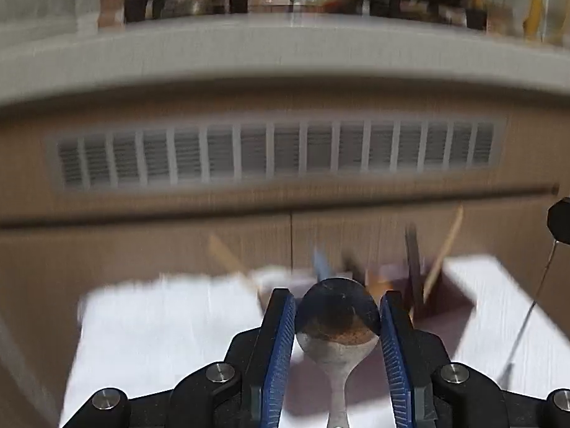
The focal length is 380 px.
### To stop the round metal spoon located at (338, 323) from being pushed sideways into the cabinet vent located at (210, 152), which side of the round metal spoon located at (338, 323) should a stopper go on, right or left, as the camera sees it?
left

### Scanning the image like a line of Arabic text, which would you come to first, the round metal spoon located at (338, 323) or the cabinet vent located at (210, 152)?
the round metal spoon

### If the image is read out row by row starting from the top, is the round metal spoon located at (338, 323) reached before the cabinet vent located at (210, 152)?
no

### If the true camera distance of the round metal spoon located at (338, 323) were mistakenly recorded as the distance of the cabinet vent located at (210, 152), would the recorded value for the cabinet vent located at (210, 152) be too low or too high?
too low

